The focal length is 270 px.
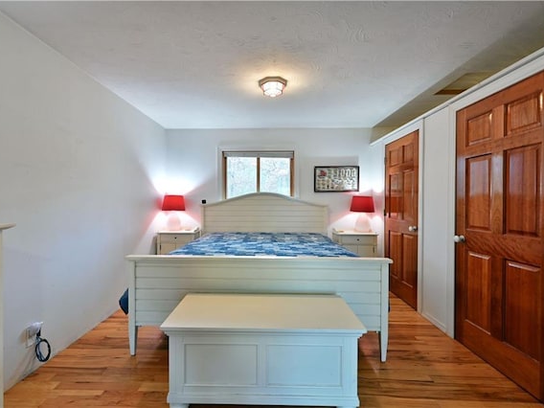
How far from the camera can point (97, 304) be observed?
2.41 m

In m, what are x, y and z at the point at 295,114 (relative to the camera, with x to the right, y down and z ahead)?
(0.29, -1.13, 3.47)

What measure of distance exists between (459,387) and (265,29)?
2494 millimetres

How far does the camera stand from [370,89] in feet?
8.81

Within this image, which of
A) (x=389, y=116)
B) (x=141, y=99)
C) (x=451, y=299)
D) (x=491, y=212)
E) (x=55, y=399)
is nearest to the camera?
(x=55, y=399)

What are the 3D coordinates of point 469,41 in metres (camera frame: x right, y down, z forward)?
(1.30, -1.07, 1.85)

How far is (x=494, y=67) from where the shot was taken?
2243 millimetres

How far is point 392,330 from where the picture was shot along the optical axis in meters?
2.44

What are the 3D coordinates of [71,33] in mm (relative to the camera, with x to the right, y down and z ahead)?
(-1263, -1074, 1664)

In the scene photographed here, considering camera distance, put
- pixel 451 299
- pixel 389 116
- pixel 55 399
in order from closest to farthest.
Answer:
pixel 55 399 < pixel 451 299 < pixel 389 116

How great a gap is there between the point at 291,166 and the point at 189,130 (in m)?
1.66

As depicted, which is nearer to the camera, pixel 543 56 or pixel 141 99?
pixel 543 56

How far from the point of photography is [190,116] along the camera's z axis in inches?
138

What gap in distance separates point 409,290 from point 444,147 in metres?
1.54

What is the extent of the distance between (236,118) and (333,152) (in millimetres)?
1546

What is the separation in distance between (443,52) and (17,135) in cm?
287

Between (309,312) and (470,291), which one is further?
(470,291)

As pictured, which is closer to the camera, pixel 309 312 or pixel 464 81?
pixel 309 312

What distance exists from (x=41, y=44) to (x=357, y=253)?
382 centimetres

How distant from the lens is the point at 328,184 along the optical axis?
4.14 metres

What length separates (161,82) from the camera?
2.43 metres

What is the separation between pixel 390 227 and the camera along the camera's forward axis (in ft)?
11.4

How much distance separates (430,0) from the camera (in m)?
1.46
